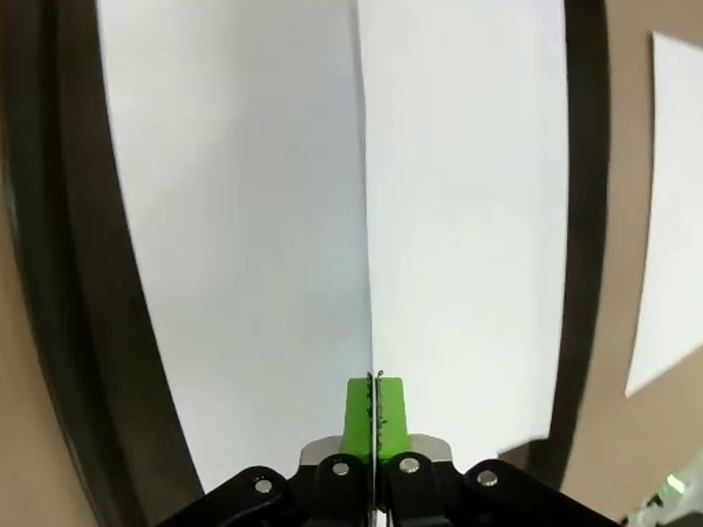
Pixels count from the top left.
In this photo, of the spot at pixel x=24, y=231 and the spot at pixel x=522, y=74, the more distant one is the spot at pixel x=522, y=74.
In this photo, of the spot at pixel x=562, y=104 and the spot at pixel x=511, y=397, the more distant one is the spot at pixel x=511, y=397.
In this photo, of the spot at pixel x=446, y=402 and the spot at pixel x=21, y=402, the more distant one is the spot at pixel x=446, y=402.
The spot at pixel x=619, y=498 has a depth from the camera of 0.45 metres.
